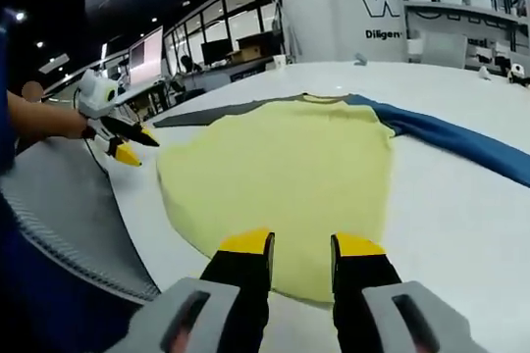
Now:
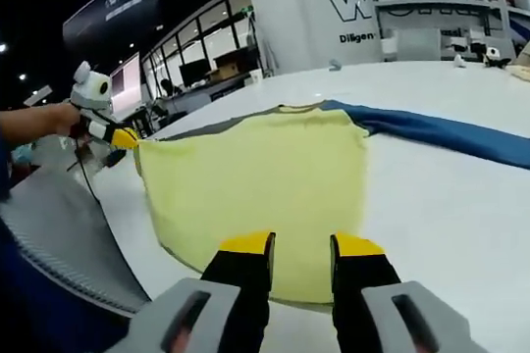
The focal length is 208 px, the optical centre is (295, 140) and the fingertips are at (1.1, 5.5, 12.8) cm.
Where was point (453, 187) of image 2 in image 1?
[473, 200]
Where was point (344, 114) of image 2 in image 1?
[371, 111]
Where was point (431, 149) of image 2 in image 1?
[454, 158]
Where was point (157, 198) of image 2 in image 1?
[168, 178]
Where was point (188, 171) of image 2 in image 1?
[205, 151]
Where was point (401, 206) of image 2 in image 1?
[423, 212]
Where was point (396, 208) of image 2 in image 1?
[417, 213]
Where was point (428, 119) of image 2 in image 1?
[453, 127]
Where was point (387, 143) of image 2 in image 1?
[412, 146]
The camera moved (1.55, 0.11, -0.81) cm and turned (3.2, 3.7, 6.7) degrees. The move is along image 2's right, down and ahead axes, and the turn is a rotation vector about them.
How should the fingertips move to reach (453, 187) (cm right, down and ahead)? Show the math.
Match in image 1: (473, 200)
Lens distortion: too large to triangulate
Depth ≈ 16.0 cm
Right of the camera ≈ 15.9 cm
Down from the camera ≈ 4.8 cm
Offset = (right, down, depth) - fingertips = (15.9, 4.8, 16.0) - (1.1, 5.5, 12.8) = (14.8, -0.7, 3.2) cm
If I closed now, would that point be between the fingertips? no
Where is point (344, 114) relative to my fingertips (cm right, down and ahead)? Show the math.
Match in image 1: (371, 111)
Lens distortion: small
With the camera's turn undone = (371, 111) rotated by (-3.2, -3.7, -6.7) degrees = (353, 116)
Shift in x = 353 - 344 = 9 px, too small to triangulate
Depth ≈ 35.4 cm
Right of the camera ≈ 8.7 cm
Down from the camera ≈ -4.5 cm
Offset = (right, down, depth) - fingertips = (8.7, -4.5, 35.4) - (1.1, 5.5, 12.8) = (7.6, -10.0, 22.6) cm
If I closed now, would that point be between the fingertips? no
